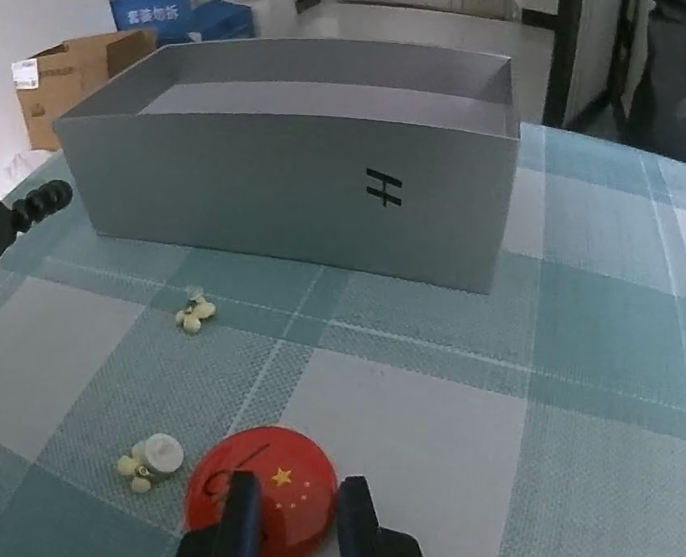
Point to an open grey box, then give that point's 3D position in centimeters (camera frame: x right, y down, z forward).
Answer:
(308, 187), at (-1.1, -3.1, 17.1)

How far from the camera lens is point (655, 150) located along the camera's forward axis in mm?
355

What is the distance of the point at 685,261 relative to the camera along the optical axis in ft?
0.635

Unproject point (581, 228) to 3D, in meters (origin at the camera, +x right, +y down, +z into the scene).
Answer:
(0.108, -0.026, 0.211)

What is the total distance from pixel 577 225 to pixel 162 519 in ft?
0.669

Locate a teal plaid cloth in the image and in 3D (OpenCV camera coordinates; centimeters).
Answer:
(569,414), at (7.1, 4.0, 14.1)

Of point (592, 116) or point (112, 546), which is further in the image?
point (592, 116)

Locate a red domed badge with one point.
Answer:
(260, 496)

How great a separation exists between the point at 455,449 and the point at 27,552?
13.0cm

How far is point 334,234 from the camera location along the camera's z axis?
0.596 ft

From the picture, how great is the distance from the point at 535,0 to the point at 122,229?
234.4cm

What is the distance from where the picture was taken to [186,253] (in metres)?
0.205

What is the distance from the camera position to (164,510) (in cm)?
12.2

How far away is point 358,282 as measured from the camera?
0.187m

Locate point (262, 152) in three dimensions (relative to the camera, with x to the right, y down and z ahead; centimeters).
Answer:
(-2.6, -4.3, 16.6)

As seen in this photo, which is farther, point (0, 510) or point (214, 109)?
point (214, 109)

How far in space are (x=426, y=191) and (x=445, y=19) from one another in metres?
2.225

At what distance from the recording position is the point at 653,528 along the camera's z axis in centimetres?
11.0

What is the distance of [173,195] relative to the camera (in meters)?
0.190

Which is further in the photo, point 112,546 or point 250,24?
point 250,24
